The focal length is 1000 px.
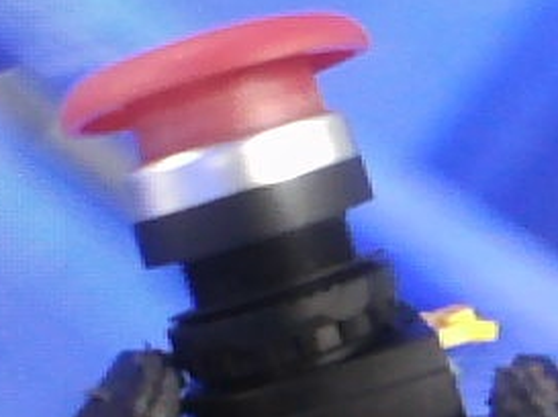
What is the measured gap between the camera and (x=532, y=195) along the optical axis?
0.412 metres

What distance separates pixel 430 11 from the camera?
1.463 ft

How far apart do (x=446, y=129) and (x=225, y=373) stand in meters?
0.318

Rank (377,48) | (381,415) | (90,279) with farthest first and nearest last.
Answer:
(377,48) > (90,279) > (381,415)

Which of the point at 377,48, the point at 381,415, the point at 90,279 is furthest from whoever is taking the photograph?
the point at 377,48

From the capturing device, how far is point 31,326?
1.249 ft

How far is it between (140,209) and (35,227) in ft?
0.382

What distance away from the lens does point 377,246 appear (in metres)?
0.236

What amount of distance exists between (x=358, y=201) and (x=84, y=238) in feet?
0.394

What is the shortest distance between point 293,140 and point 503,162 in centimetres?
31.4

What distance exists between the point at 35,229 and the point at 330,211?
0.129 m

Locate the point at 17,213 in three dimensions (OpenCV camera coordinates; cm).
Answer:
(-6.0, 0.1, 23.5)

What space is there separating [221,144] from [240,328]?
22 millimetres

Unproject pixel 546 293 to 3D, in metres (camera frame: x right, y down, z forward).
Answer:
(0.061, 0.019, 0.228)

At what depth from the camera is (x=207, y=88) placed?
0.394ft

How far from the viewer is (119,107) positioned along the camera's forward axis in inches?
4.80

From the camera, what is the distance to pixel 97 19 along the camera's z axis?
256 millimetres

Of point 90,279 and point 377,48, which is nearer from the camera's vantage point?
point 90,279

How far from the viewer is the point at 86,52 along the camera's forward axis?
265 millimetres

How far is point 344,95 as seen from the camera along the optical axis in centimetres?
42.9

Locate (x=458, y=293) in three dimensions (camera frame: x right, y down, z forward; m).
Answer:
(0.042, 0.020, 0.231)

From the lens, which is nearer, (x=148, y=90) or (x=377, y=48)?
(x=148, y=90)
